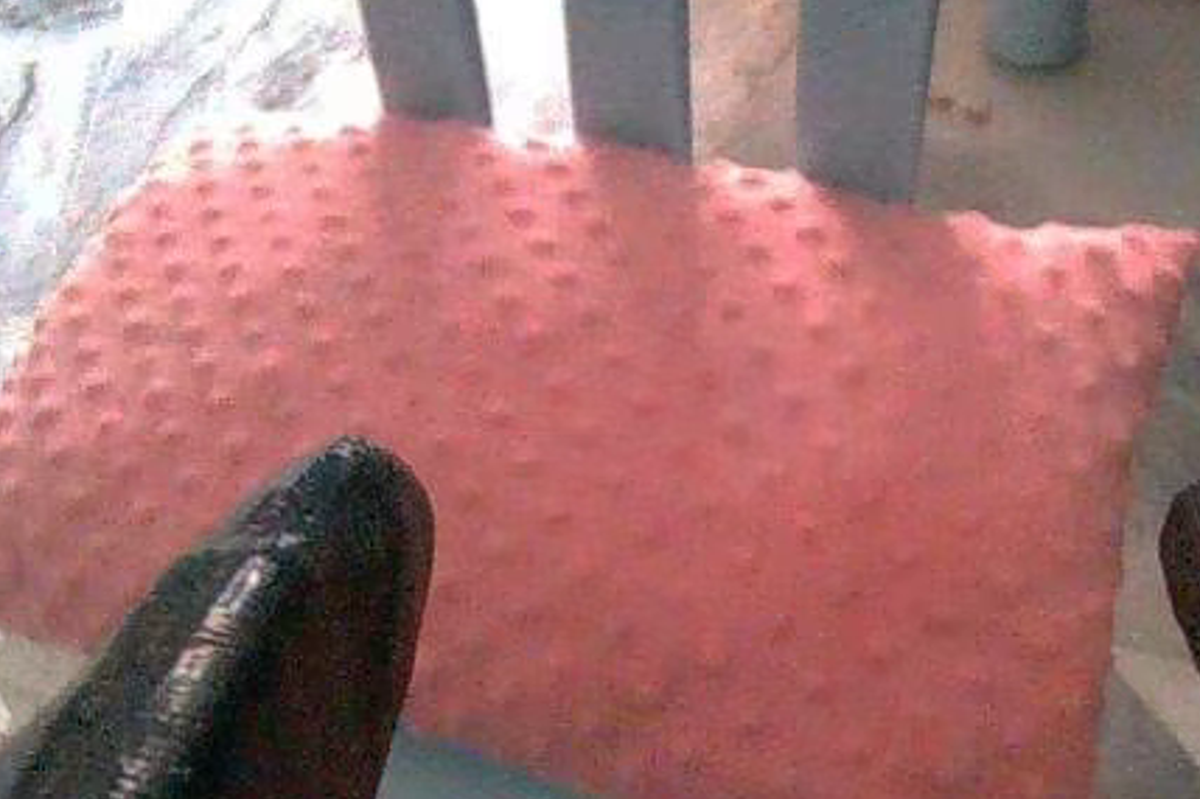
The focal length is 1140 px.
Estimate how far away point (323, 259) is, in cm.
40.8
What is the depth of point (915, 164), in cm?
42.3
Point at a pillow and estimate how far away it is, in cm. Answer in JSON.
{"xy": [623, 477], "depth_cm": 34.0}
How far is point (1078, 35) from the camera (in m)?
0.964
